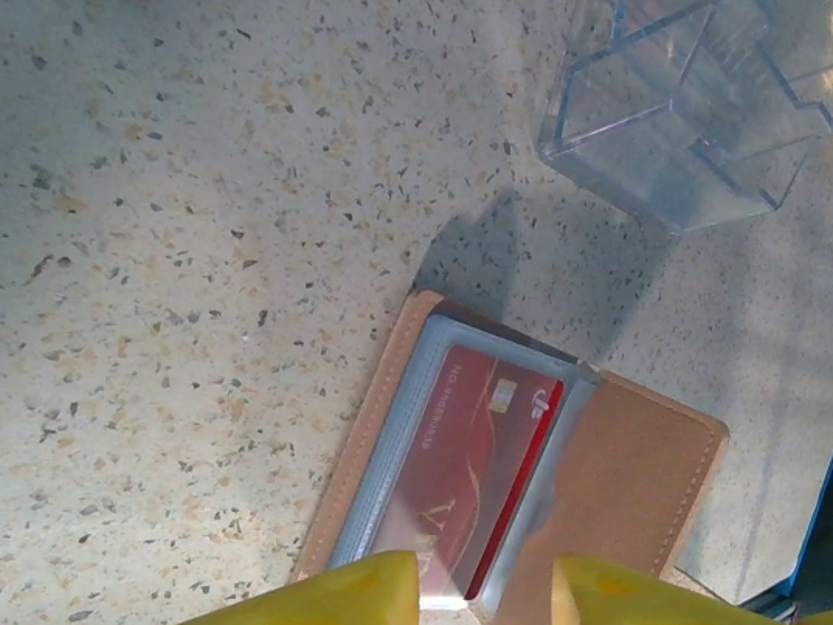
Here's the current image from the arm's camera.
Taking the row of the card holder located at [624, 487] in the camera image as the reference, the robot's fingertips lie below it.
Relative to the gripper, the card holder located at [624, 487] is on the right.
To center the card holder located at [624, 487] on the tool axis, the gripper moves 4.1 centimetres to the right and 4.2 centimetres down.
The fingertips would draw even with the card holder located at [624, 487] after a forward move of 7.6 centimetres.
